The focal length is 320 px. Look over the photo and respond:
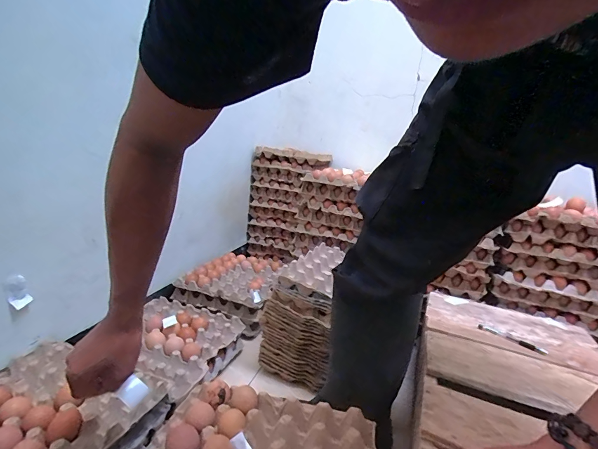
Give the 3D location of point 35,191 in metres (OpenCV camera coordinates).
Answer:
(-0.451, -0.057, 0.547)

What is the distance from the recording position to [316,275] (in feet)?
2.610

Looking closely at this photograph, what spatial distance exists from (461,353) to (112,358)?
629 millimetres

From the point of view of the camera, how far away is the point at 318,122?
5.289 feet

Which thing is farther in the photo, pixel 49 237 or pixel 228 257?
pixel 228 257

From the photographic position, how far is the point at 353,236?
1.046 metres

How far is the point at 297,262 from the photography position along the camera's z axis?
836 millimetres

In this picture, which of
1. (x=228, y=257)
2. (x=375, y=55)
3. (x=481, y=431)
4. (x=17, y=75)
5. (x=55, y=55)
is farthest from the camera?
(x=375, y=55)

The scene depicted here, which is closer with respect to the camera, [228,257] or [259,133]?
[228,257]

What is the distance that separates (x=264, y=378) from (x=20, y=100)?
0.741 m

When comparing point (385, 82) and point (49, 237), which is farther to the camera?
point (385, 82)

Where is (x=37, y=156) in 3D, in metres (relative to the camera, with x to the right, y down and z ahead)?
(-0.404, -0.105, 0.493)

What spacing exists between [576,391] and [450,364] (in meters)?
0.220

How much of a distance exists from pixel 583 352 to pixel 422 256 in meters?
0.542

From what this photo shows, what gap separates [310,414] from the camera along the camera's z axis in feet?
1.644

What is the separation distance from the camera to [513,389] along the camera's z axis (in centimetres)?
56.6

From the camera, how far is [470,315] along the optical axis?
32.02 inches

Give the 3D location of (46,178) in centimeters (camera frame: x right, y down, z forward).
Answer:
(-43.6, -7.9, 55.2)

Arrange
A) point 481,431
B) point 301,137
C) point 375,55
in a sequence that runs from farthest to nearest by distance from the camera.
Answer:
1. point 301,137
2. point 375,55
3. point 481,431

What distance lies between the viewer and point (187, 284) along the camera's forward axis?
0.996 m

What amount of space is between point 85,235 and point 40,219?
14.0 centimetres

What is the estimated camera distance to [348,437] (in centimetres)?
44.8

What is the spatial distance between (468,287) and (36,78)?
1045 mm
